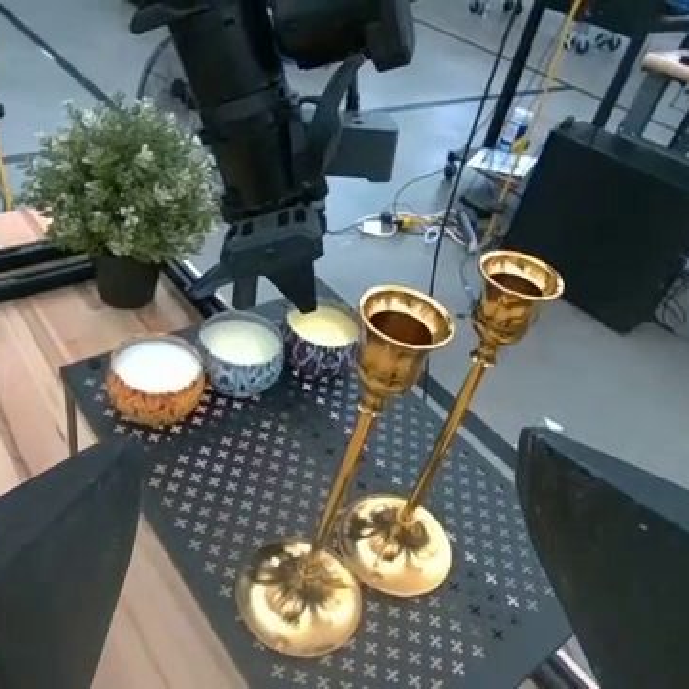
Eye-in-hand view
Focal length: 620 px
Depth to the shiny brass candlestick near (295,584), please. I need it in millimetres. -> Roughly 320 mm.
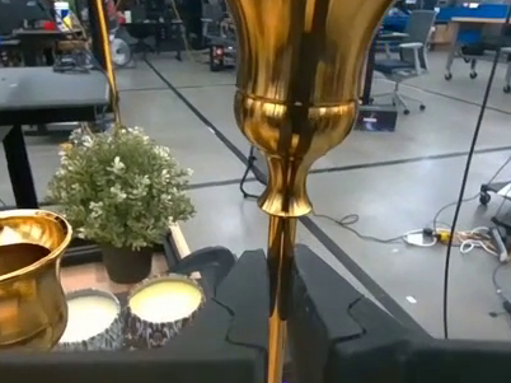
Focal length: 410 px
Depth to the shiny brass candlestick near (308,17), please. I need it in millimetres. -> Roughly 78 mm.
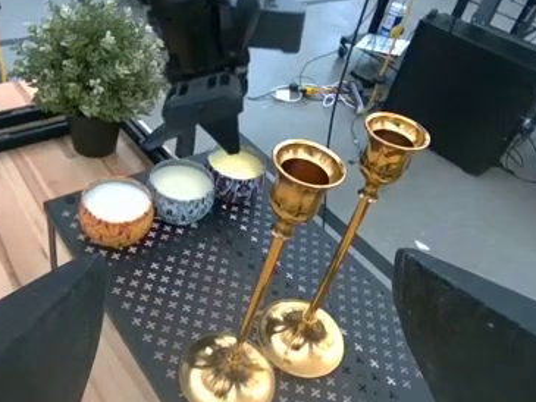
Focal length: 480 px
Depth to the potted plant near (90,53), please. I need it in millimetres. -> Roughly 575 mm.
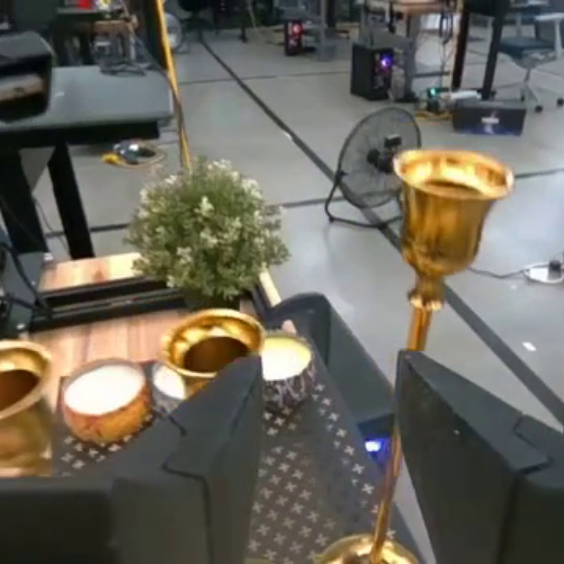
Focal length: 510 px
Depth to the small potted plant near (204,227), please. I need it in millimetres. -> Roughly 575 mm.
